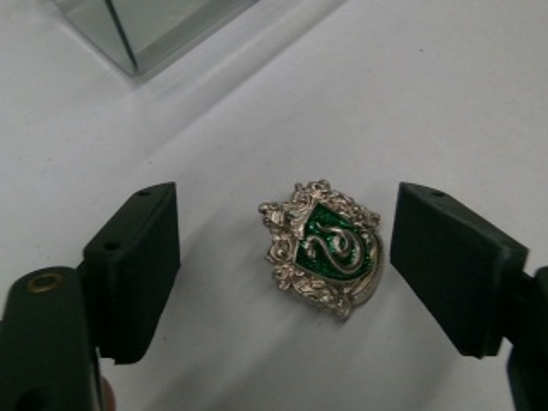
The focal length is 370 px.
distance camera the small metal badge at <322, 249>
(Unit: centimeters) 10.3 centimeters
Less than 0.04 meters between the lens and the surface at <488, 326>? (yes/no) No
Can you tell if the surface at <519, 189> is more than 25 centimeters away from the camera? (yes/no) No
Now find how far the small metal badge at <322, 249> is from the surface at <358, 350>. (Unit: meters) 0.030 meters
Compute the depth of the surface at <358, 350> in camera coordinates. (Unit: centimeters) 10.4 centimeters
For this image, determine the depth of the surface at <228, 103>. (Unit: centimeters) 13.1 centimeters
